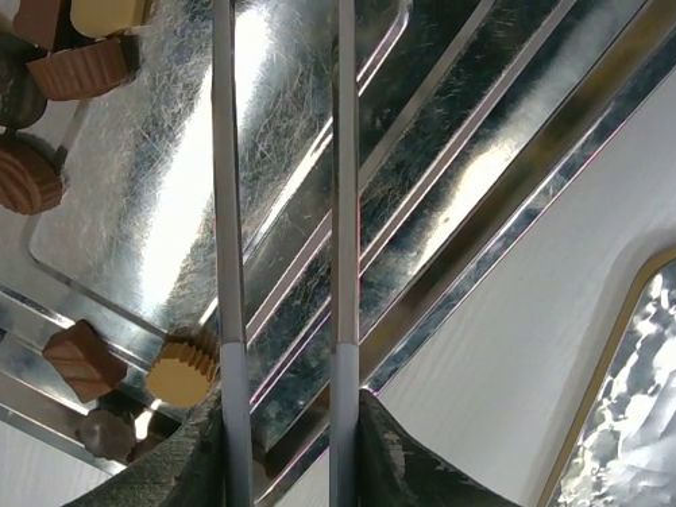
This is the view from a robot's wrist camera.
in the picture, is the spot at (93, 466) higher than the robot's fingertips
no
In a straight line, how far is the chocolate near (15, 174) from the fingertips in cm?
15
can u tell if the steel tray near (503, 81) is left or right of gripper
right
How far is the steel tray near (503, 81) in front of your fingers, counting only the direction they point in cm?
12
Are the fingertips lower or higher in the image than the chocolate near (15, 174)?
lower
